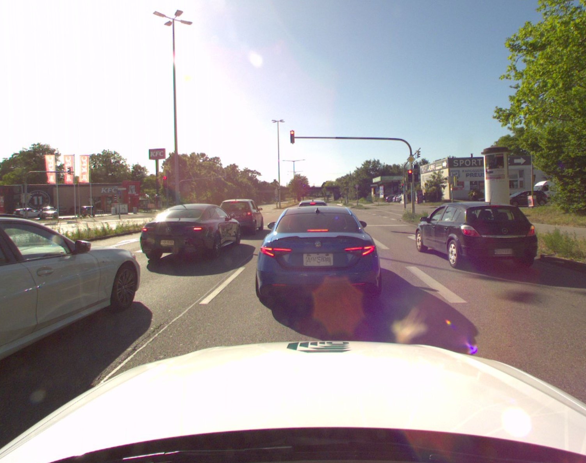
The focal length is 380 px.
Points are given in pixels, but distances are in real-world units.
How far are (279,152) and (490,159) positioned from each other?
1689 inches

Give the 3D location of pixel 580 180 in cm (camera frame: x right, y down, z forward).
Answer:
(1140, -200, 1424)

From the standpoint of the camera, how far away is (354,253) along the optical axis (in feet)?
17.0

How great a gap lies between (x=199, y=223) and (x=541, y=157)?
1473 cm

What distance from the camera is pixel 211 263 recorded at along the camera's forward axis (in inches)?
369

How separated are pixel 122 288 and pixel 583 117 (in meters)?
16.7

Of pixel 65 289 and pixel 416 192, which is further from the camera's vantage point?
pixel 416 192

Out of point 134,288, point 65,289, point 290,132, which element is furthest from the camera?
point 290,132

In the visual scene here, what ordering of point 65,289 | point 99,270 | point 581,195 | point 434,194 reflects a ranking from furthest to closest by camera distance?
1. point 434,194
2. point 581,195
3. point 99,270
4. point 65,289

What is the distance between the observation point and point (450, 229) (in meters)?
8.35

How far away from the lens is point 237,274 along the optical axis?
7.87 metres

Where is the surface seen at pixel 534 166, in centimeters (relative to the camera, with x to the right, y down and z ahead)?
(1090, -289, 1627)

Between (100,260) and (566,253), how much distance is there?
9301 millimetres

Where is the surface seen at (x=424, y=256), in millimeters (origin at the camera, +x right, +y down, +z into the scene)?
(3452, 620, 9754)

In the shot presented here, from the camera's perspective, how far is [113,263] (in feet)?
17.3

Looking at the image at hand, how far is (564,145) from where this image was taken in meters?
15.1

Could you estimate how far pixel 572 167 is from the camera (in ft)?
48.2

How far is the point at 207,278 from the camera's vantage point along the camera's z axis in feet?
25.0

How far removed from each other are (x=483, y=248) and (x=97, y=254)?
675 cm

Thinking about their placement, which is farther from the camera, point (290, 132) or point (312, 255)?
point (290, 132)

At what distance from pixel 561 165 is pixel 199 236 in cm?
1511

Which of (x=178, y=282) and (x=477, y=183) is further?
(x=477, y=183)

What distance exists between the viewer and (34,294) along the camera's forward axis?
3828 millimetres
